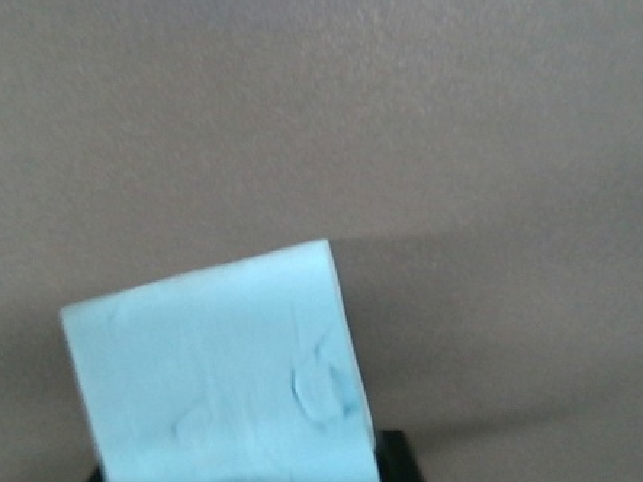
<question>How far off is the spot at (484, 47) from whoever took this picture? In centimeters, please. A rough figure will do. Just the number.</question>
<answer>17</answer>
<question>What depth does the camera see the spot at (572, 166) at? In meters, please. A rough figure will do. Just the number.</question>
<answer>0.17</answer>
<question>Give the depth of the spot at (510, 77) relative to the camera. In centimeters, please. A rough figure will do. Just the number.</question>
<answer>17</answer>
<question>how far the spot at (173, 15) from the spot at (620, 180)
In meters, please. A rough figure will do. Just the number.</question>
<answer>0.14</answer>
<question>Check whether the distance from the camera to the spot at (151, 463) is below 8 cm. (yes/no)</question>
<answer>No</answer>
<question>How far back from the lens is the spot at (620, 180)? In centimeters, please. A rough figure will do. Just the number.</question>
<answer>18</answer>
